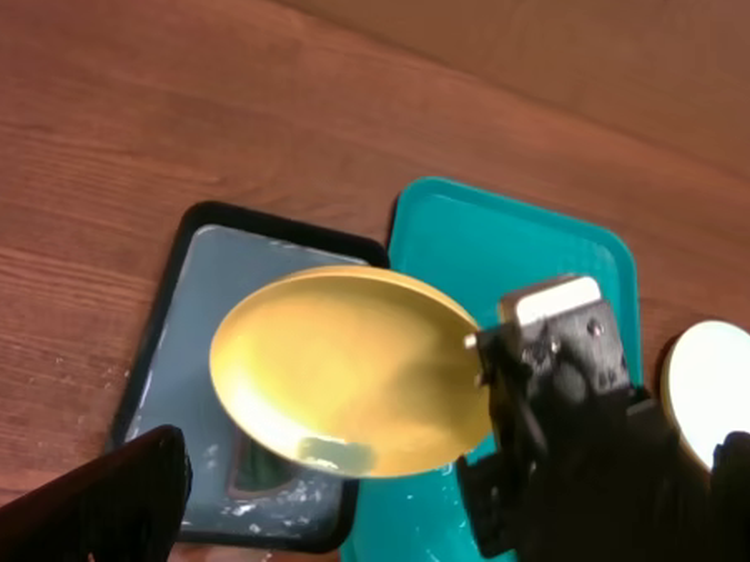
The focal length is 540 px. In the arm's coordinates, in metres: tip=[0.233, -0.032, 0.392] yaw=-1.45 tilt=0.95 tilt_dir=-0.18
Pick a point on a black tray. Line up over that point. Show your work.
Black tray: pixel (193, 296)
Going straight down, the gripper lands at: (261, 501)
Offset right in the picture: about -0.081 m
Offset up in the picture: about 0.165 m
Picture right, in the arm's axes = (cos(yaw), sin(yaw)) = (cos(-1.45), sin(-1.45)) = (0.121, -0.993)
Picture up, in the arm's axes = (-sin(yaw), cos(yaw)) = (0.993, 0.121)
Move = offset right * picture right + offset up * picture up = -0.081 * (0.121, -0.993) + 0.165 * (0.993, 0.121) = (0.154, 0.100) m
New position = tip + move = (0.233, -0.032) + (0.154, 0.100) = (0.387, 0.068) m
Length of the move = sqrt(0.154^2 + 0.100^2) = 0.184 m
Lined up before the move (within 0.02 m)? 0.184 >= 0.02, so no
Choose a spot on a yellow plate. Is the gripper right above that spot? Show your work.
Yellow plate: pixel (345, 369)
Going straight down, the gripper lands at: (261, 501)
Offset right in the picture: about 0.030 m
Offset up in the picture: about 0.077 m
Picture right, in the arm's axes = (cos(yaw), sin(yaw)) = (cos(-1.45), sin(-1.45)) = (0.121, -0.993)
Picture up, in the arm's axes = (-sin(yaw), cos(yaw)) = (0.993, 0.121)
Move = offset right * picture right + offset up * picture up = 0.030 * (0.121, -0.993) + 0.077 * (0.993, 0.121) = (0.080, -0.020) m
New position = tip + move = (0.233, -0.032) + (0.080, -0.020) = (0.313, -0.052) m
Length of the move = sqrt(0.080^2 + (-0.020)^2) = 0.082 m
Lined up (within 0.02 m)? 0.082 >= 0.02, so no
